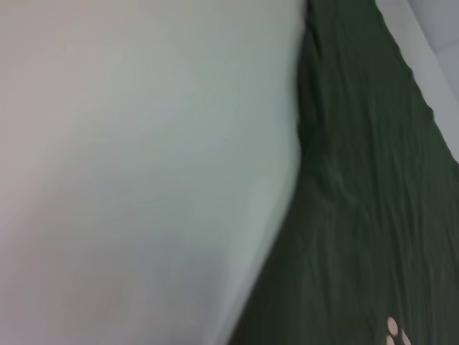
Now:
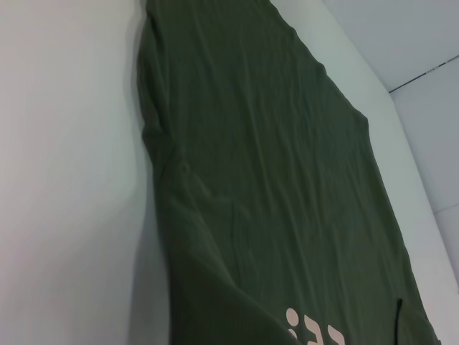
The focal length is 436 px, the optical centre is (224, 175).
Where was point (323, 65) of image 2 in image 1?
[431, 110]
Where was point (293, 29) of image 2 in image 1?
[411, 69]
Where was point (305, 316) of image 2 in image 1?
[403, 330]
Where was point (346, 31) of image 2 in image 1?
[451, 86]
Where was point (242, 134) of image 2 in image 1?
[366, 149]
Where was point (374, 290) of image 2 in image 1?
[457, 334]
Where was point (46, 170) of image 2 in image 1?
[241, 129]
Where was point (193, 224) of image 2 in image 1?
[332, 210]
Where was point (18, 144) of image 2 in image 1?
[227, 102]
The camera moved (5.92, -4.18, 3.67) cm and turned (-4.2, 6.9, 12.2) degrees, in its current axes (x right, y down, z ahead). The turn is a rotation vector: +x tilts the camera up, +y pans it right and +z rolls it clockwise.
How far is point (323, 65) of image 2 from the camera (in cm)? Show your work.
In image 1: (431, 110)
Lens distortion: small
With the camera's turn undone = (431, 110) rotated by (4.2, -6.9, -12.2) degrees = (352, 45)
Shift in x = 352 - 323 = 29 px
Pixels from centre = 352 - 224 = 128 px
Depth = (focal length * move right - pixels from centre * move ahead) / shift = (436 * 5.92 - 128 * 3.67) / 29 = (2581.12 - 469.76) / 29 = 2111.36 / 29 = 72.8 cm
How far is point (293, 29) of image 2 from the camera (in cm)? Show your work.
In image 1: (411, 69)
Lens distortion: small
With the camera's turn undone = (411, 69) rotated by (4.2, -6.9, -12.2) degrees = (326, 8)
Shift in x = 326 - 293 = 33 px
Pixels from centre = 326 - 224 = 102 px
Depth = (focal length * move right - pixels from centre * move ahead) / shift = (436 * 5.92 - 102 * 3.67) / 33 = (2581.12 - 374.34) / 33 = 2206.78 / 33 = 66.9 cm
